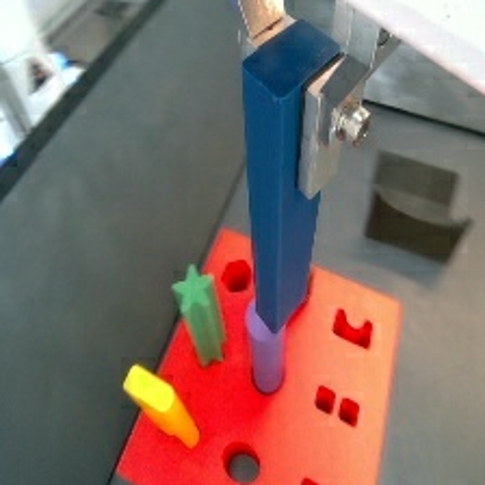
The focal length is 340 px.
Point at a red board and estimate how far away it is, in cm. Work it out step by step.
Position in the image: (302, 408)
Edges: (167, 352), (382, 443)
Apparent span = √((382 - 167)² + (443 - 352)²) = 233 px
Actual span ≈ 23.2 cm
Distance = focal length · actual span / apparent span = 340 · 23.2 / 233 = 33.9 cm
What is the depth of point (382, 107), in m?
0.630
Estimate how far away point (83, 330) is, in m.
0.356
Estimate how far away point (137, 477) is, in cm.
31.5
